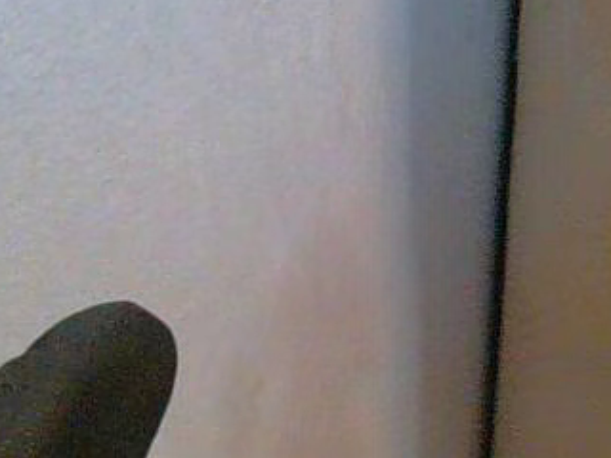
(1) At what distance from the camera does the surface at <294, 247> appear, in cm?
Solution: 31.9 centimeters
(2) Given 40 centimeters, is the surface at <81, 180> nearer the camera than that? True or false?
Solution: True
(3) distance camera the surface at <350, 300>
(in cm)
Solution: 37.5 centimeters
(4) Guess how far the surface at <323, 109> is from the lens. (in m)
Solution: 0.304 meters
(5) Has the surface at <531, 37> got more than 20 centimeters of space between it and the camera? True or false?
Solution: True
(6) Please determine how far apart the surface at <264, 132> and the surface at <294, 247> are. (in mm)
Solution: 60 millimeters
